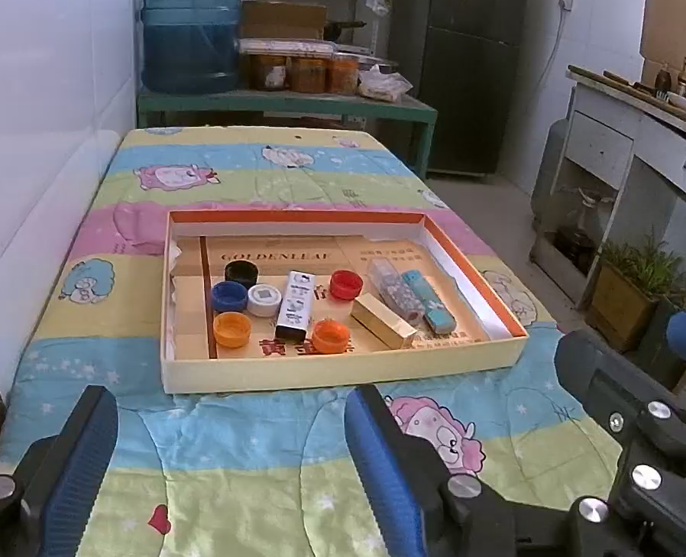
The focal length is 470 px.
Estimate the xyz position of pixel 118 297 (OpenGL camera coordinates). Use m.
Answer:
(-0.197, -0.018, -0.381)

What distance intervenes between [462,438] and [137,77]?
111.0 cm

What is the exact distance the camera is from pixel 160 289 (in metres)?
0.402

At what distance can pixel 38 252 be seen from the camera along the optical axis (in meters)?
0.351

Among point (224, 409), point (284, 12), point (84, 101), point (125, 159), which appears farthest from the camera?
point (284, 12)

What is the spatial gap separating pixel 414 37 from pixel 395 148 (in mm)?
612

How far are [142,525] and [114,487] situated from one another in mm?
31

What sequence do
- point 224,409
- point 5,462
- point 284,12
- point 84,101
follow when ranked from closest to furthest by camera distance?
point 5,462 → point 224,409 → point 84,101 → point 284,12

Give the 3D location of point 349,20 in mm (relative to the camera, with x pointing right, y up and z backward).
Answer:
(98, 1355, -2231)

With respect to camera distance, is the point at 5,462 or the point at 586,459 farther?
the point at 586,459

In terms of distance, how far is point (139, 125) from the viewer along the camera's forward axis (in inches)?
41.39

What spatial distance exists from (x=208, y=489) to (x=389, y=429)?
0.195 metres

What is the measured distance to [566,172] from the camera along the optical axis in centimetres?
157.1

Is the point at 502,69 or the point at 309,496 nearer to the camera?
the point at 309,496

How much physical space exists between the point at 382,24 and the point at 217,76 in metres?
1.363

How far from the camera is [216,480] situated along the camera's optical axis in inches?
10.12

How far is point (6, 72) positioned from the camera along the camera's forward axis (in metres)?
0.259

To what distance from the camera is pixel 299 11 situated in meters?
1.161

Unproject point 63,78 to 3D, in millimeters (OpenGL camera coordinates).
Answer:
(-289, 220, -405)

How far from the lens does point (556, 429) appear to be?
0.343m

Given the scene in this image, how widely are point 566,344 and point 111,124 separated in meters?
0.779

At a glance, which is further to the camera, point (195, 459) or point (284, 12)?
point (284, 12)

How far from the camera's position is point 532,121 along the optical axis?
7.668 ft
